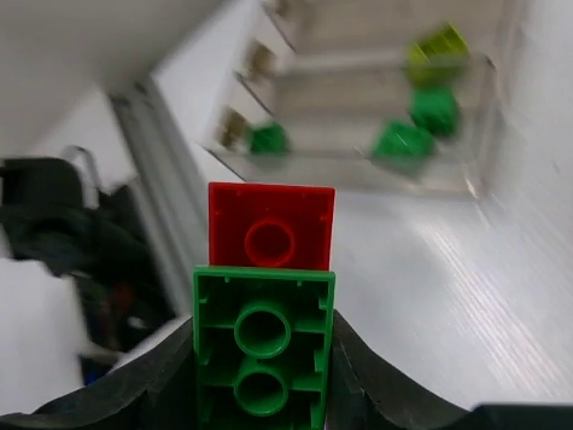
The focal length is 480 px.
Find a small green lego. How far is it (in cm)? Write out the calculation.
Position in the image: (434, 111)
Opposite edges: (410, 111), (459, 111)
Size in the image = 459 - 410 = 49 px
Physical size ≈ 3.6 cm
Distance from the camera = focal length · physical size / size in the image = 480 · 3.6 / 49 = 35.3 cm
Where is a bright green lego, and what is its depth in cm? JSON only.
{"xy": [287, 361], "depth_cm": 11.8}
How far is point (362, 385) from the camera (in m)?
0.086
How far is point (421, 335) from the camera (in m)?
0.335
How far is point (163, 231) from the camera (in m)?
0.506
